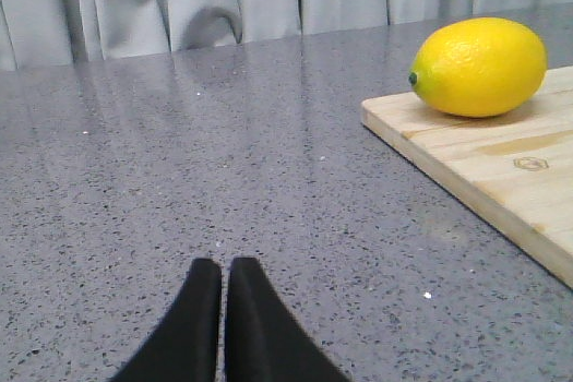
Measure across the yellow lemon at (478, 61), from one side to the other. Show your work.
True span ≈ 6.3 cm
Edges: (478, 18), (478, 116)
Span in the image = 116 - 18 = 98 px
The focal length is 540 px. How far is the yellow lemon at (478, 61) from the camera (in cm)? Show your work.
Depth = focal length * true span / span in the image = 540 * 6.3 / 98 = 34.7 cm
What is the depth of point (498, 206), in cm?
25.9
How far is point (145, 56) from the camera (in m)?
0.715
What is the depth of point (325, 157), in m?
0.364
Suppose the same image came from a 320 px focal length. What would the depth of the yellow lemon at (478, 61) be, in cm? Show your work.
Depth = focal length * true span / span in the image = 320 * 6.3 / 98 = 20.6 cm
